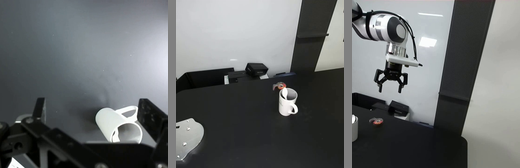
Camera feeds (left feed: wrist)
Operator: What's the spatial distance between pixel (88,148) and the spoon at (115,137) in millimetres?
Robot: roughly 407 mm
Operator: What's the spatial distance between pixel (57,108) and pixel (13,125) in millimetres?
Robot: roughly 404 mm
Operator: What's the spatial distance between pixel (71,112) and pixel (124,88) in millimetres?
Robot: roughly 180 mm
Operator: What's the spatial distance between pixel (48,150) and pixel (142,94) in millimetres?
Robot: roughly 533 mm
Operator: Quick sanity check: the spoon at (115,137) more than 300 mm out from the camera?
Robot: yes
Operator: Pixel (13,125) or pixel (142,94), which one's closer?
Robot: pixel (13,125)
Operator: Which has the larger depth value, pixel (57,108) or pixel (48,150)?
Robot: pixel (57,108)
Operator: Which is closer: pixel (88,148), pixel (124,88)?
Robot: pixel (88,148)
